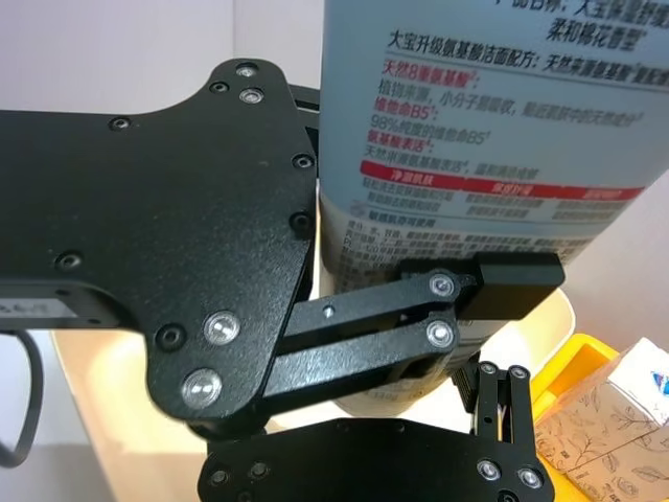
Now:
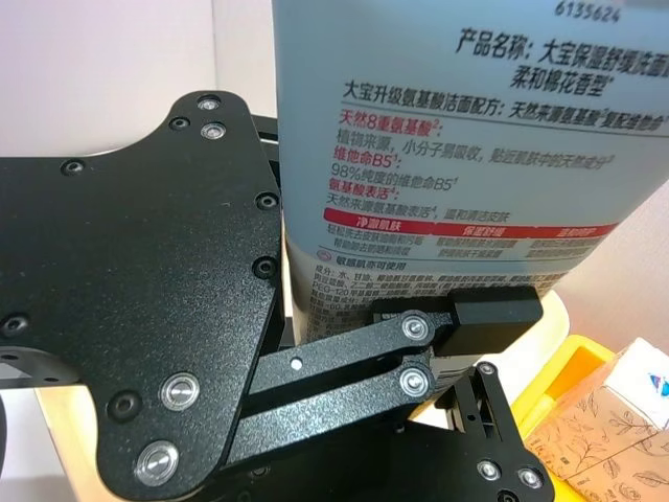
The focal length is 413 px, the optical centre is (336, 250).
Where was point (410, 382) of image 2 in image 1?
[436, 333]
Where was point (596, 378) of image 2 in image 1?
[599, 375]
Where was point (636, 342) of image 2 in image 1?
[640, 342]
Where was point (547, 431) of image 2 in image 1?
[548, 424]
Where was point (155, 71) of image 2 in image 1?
[175, 60]
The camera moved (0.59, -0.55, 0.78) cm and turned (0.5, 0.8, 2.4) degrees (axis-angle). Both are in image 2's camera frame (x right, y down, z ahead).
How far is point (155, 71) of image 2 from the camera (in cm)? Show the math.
Same point in image 1: (175, 60)
Lens distortion: small
Without the rotation = (175, 60) rotated by (-0.5, -0.8, -2.4) degrees = (161, 70)
Parallax in x = 161 - 155 = 6 px, too small to triangulate
Depth ≈ 54.8 cm
